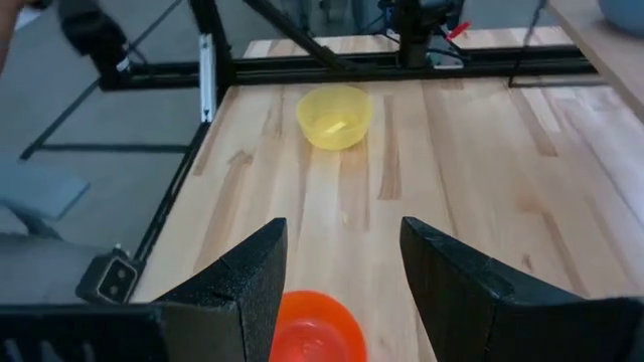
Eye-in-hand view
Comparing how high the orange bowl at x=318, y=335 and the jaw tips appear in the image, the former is lower.
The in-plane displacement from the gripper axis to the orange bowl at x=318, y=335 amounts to 12 millimetres left and 205 millimetres down.
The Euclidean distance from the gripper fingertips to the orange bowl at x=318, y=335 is 258 millimetres.
